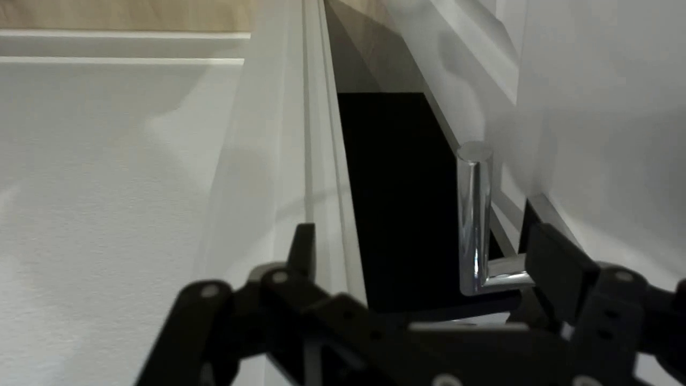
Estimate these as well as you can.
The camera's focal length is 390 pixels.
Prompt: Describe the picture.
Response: A black gripper is close to a shiny metal handle on a white panel, beside a dark gap and another pale panel.

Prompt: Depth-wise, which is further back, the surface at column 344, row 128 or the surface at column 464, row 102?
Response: The surface at column 344, row 128

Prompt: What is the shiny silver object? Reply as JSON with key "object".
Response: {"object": "handle"}

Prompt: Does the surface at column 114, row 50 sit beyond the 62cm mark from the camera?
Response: Yes

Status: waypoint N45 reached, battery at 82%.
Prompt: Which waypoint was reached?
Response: The waypoint reached was N45.

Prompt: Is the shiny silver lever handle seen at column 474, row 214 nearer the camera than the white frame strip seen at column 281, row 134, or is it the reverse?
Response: The shiny silver lever handle

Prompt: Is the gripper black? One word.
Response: Yes

